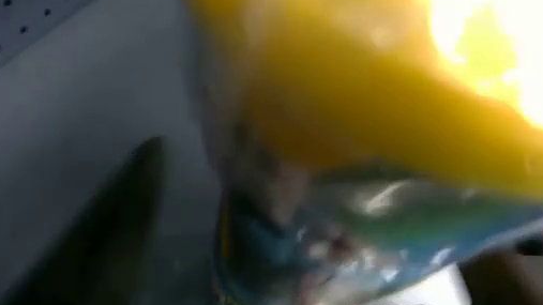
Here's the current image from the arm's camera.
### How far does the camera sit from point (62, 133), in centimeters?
Approx. 25.2 cm.

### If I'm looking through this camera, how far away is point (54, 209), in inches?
Approx. 8.9 in.

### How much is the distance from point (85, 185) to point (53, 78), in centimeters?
Approx. 10.0 cm.

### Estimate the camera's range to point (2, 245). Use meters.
Approx. 0.209 m.

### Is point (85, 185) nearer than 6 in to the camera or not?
No.

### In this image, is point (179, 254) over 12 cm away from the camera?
Yes.

